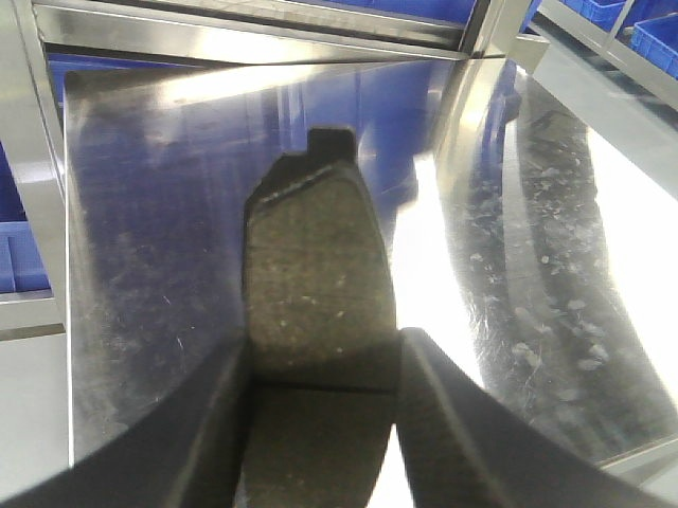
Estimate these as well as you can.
Measured from the camera, the spot at pixel [528, 123] is 64.9 centimeters away.
Measured from the camera, the spot at pixel [167, 194] is 46.2 centimeters away.
Measured from the camera, the spot at pixel [95, 387] is 32.7 centimeters away.
Measured from the camera, the spot at pixel [79, 182] is 45.6 centimeters away.
